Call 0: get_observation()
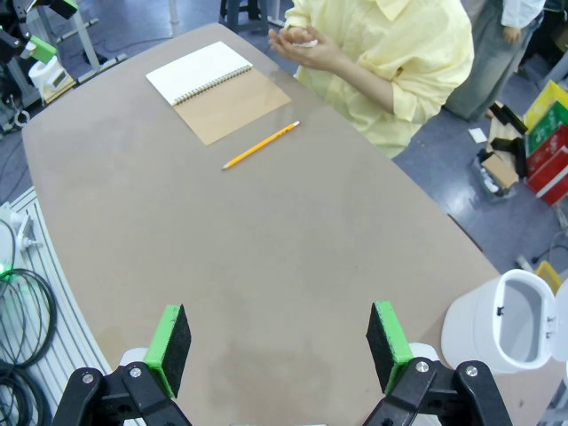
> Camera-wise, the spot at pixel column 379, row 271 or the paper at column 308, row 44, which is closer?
the spot at pixel column 379, row 271
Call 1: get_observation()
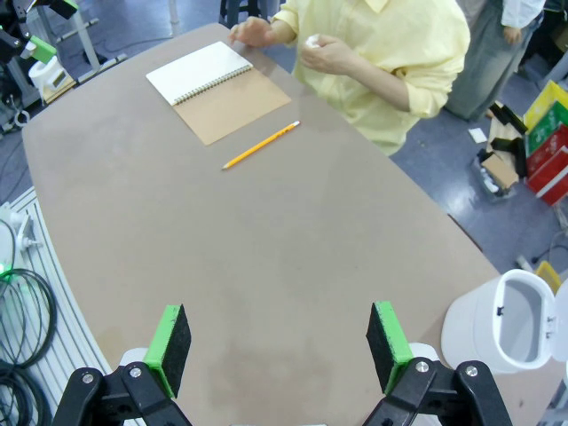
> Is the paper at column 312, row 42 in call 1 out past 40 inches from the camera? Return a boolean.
false
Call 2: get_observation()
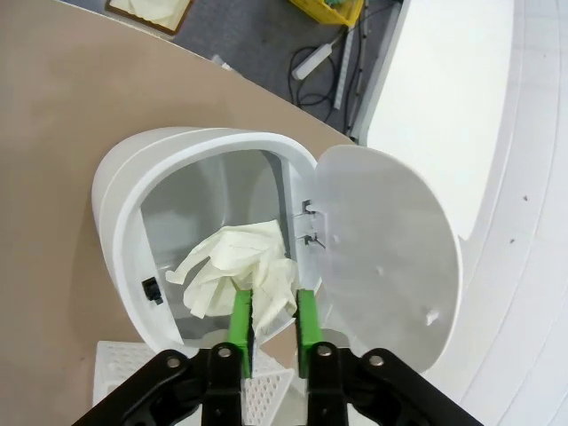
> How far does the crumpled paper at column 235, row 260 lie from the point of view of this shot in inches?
approx. 5.1 inches
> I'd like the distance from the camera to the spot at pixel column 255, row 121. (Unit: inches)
approx. 12.1 inches
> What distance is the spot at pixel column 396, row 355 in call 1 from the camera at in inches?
approx. 3.9 inches
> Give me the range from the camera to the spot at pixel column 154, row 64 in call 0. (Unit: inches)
approx. 26.6 inches
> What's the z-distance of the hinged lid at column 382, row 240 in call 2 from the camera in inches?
approx. 5.6 inches
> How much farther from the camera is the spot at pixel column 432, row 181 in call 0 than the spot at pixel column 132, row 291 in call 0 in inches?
approx. 49.5 inches
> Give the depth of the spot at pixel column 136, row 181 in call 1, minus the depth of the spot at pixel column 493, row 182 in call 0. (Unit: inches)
-42.9 inches
